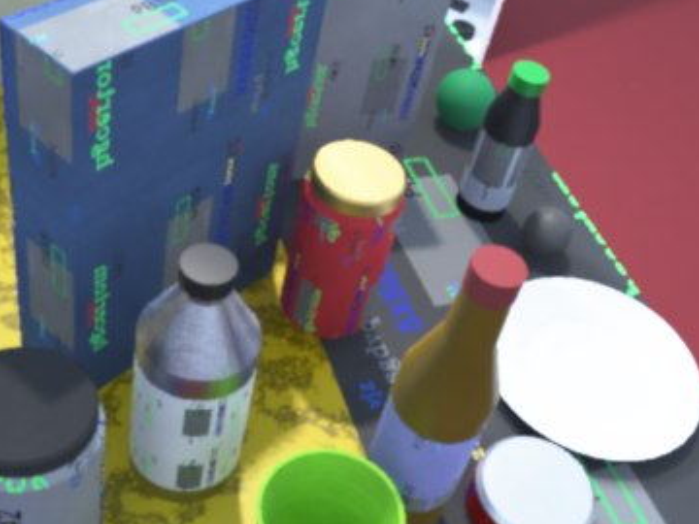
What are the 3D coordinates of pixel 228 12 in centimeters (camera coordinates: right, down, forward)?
(-6.5, -13.4, 56.4)

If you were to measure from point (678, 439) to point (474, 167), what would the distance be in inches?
11.22

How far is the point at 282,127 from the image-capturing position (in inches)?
26.88

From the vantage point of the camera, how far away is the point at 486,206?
88.1cm

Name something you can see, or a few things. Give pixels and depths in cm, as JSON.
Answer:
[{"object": "ball", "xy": [465, 99], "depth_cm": 94.4}, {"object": "plate", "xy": [597, 371], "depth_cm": 78.9}]

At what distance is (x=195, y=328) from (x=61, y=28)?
16.4cm

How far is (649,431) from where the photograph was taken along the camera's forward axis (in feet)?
2.446

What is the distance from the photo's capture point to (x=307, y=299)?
0.733 metres

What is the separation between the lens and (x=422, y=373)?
55.3cm

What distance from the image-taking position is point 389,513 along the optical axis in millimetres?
583

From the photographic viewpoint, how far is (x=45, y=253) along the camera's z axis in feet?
1.967

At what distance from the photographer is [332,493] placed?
24.07 inches

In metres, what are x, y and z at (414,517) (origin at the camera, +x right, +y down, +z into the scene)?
(0.041, 0.161, 0.626)
